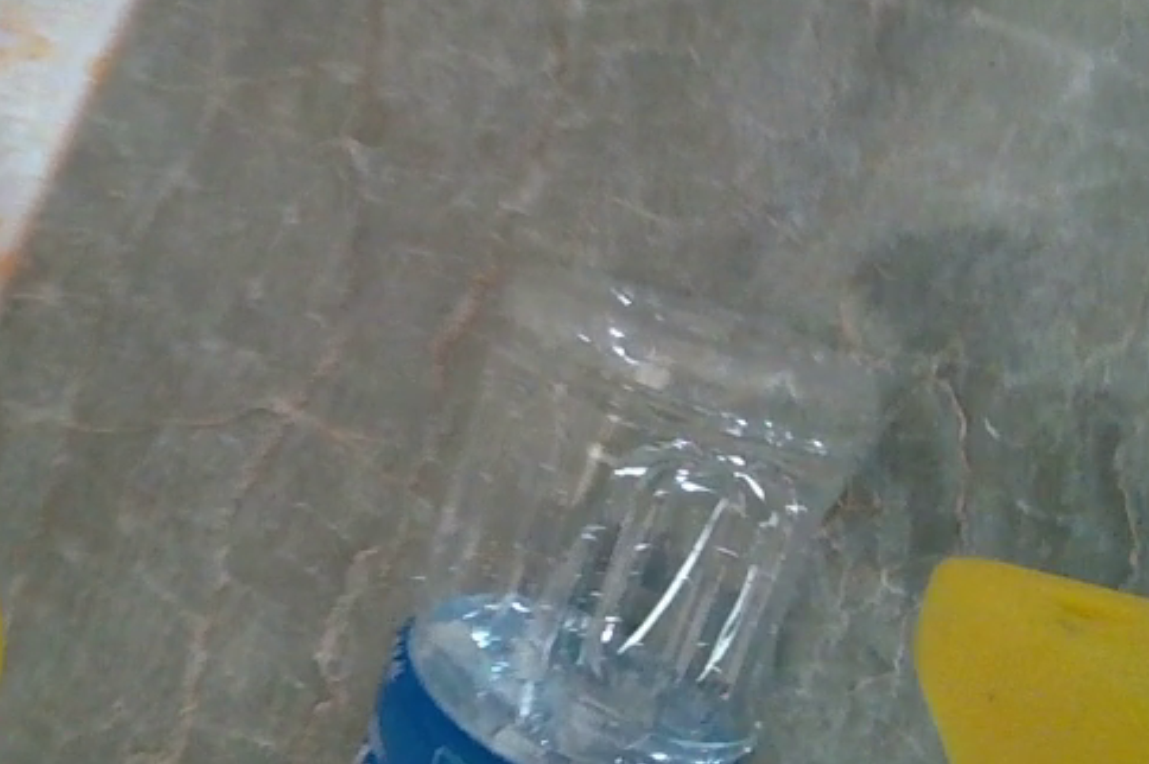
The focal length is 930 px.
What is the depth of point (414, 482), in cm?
21.9
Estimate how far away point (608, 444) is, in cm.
19.8
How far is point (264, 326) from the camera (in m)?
0.241
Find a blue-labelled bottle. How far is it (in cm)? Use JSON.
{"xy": [630, 712], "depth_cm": 13.6}
